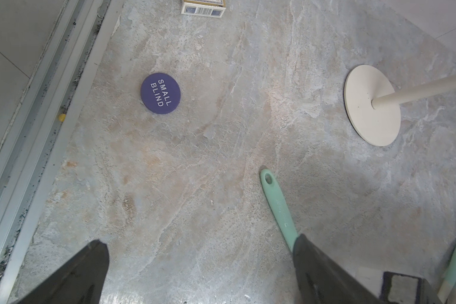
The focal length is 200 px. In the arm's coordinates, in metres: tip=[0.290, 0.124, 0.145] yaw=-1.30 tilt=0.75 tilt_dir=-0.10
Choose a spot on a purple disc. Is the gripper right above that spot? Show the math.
Purple disc: pixel (160, 88)
Going straight down, the gripper lands at: (163, 210)
Gap right in the picture ~ -0.009 m
Gap up in the picture ~ 0.129 m
Picture right, in the arm's axes = (cos(yaw), sin(yaw)) = (cos(-1.30), sin(-1.30)) = (0.267, -0.964)
Picture up, in the arm's axes = (-sin(yaw), cos(yaw)) = (0.964, 0.267)
Move = gap right * picture right + gap up * picture up = -0.009 * (0.267, -0.964) + 0.129 * (0.964, 0.267) = (0.122, 0.043) m
Target = tip + move = (0.290, 0.124) + (0.122, 0.043) = (0.412, 0.167) m
Length of the move = sqrt(0.122**2 + 0.043**2) = 0.129 m
Lined up (within 0.02 m)? 0.129 >= 0.02, so no
